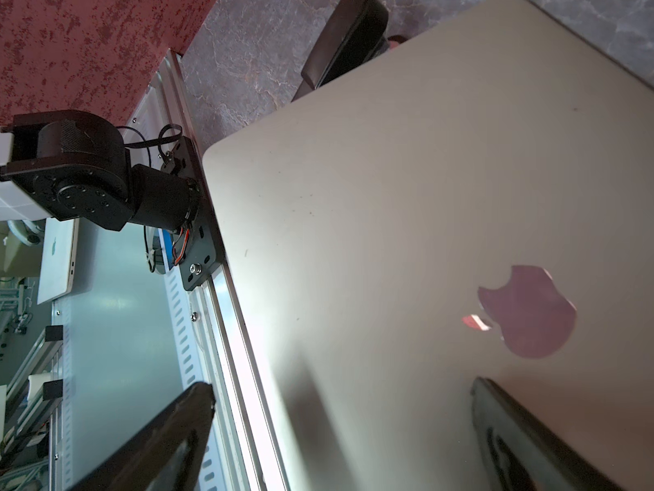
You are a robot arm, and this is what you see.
Measure the straight-line distance from the surface at <54, 345> to the surface at <612, 153>.
1) 0.872 m
2) 1.261 m
1

What's the camera depth reading for the surface at <392, 376>?
1) 0.103 m
2) 0.192 m
1

Need depth of the surface at <599, 317> from the camera.
1) 0.051 m
2) 0.090 m
2

The surface at <54, 345> is further than the surface at <330, 191> by how much?
1) 0.466 m
2) 1.032 m
3) 0.694 m
1

In this picture, how far from the camera is the surface at <419, 357>?
1) 0.102 m
2) 0.213 m
1

What's the distance from my viewpoint to the surface at <520, 273>?
1) 0.100 m
2) 0.021 m
3) 0.046 m
4) 0.009 m
1

distance from camera to the surface at <612, 153>?
1) 0.066 m
2) 0.042 m
3) 0.163 m
4) 0.104 m
4

